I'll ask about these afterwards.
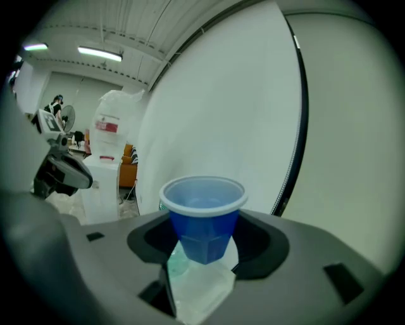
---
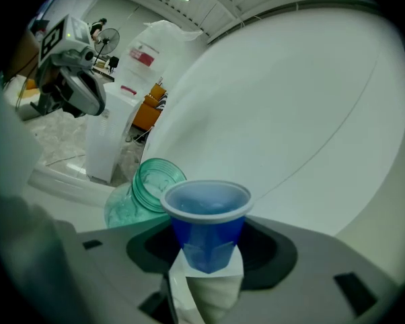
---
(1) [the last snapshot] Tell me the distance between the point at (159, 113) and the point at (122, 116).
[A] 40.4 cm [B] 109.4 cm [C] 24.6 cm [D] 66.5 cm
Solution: [B] 109.4 cm
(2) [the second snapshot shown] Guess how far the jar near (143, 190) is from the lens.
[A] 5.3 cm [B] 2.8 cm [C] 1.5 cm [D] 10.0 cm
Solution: [D] 10.0 cm
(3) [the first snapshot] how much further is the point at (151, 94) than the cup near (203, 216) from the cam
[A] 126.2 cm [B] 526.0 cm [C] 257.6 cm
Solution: [C] 257.6 cm
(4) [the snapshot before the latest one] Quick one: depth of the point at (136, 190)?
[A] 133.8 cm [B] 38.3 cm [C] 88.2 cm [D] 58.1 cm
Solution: [A] 133.8 cm
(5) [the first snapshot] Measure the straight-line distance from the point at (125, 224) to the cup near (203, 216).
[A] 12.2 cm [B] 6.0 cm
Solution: [B] 6.0 cm
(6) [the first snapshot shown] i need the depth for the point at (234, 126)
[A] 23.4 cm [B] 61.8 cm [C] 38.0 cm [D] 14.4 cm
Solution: [A] 23.4 cm
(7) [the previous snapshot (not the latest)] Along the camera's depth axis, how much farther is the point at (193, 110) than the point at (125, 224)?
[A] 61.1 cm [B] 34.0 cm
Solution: [B] 34.0 cm
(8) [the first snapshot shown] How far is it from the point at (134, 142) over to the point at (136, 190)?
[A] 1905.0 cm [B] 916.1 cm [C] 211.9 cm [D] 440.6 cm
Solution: [C] 211.9 cm
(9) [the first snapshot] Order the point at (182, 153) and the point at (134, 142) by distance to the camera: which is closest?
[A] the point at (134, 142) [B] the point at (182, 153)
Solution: [B] the point at (182, 153)
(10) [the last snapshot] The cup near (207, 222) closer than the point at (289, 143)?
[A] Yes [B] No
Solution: [A] Yes
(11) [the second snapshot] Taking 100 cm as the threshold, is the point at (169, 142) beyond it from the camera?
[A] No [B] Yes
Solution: [A] No
